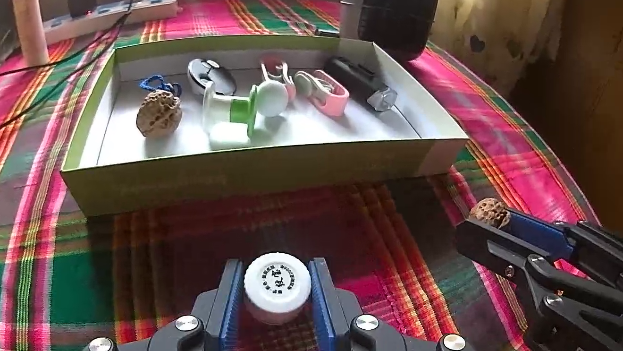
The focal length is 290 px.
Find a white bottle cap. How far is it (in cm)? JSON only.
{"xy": [276, 282], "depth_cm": 10.8}
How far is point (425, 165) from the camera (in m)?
0.174
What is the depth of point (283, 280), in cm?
10.8
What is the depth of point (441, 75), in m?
0.323
